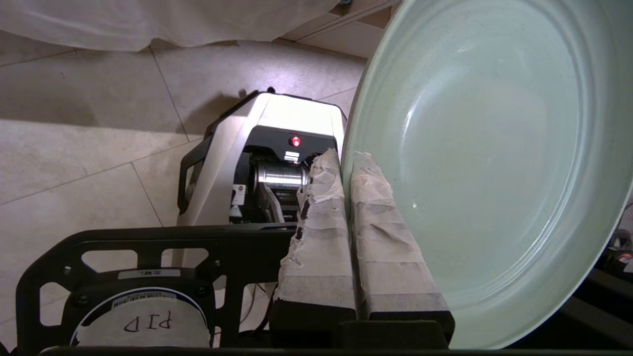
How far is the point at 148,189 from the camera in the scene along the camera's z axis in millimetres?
1022

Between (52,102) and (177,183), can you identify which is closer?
(52,102)

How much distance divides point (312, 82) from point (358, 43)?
269mm

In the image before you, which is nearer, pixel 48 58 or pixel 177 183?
pixel 48 58

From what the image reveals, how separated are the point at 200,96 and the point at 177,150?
0.186 m

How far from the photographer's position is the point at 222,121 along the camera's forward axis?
2.777ft

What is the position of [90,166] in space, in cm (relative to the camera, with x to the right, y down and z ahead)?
(-66.8, -4.7, 93.4)

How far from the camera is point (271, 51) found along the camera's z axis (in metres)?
1.049

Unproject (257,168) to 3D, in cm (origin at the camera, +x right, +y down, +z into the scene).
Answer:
(-17.3, -4.0, 92.2)

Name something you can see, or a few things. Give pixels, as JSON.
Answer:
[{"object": "plate", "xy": [485, 148]}]

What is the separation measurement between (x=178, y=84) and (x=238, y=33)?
34.5 cm

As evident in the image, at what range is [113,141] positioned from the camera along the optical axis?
3.089 feet

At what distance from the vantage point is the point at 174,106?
985 mm

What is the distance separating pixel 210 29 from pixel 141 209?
2.076 feet

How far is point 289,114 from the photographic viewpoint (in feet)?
2.893

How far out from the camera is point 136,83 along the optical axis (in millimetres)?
924

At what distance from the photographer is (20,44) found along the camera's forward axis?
31.28 inches
